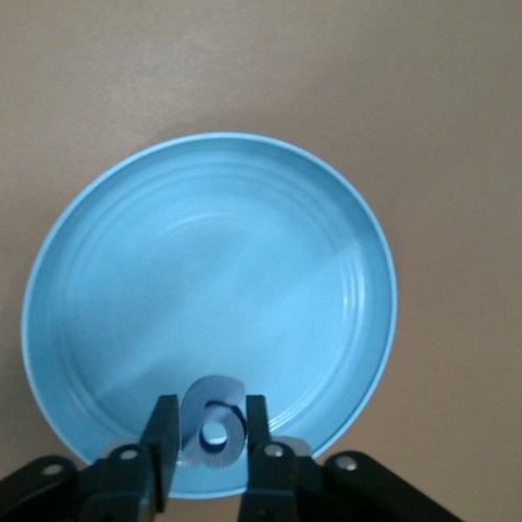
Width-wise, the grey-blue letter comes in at 23 mm.
